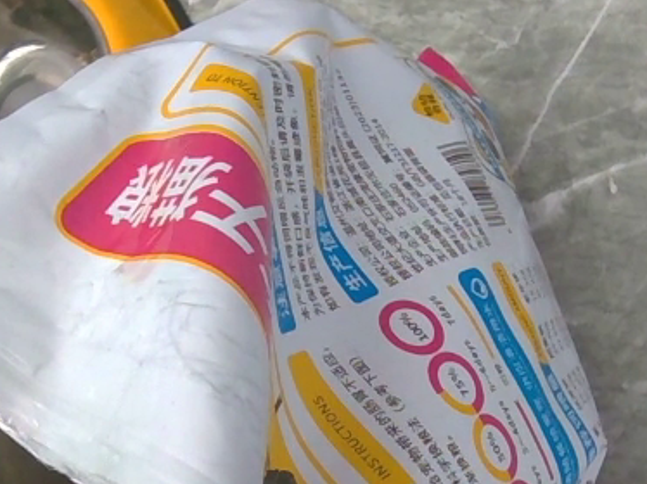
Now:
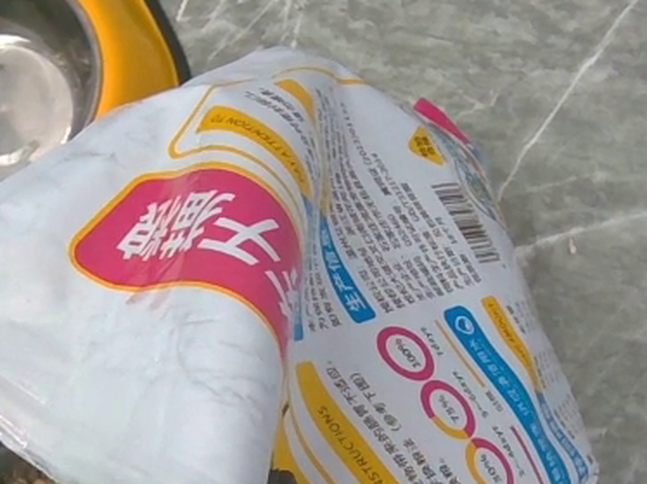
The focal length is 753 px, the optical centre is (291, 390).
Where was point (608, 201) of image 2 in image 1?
out of view
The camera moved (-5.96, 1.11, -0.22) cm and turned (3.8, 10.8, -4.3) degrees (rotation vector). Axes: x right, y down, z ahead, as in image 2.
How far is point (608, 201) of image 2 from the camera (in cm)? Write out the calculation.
Match in image 1: out of view, so can't triangulate
Depth by eye ≈ 41.6 cm
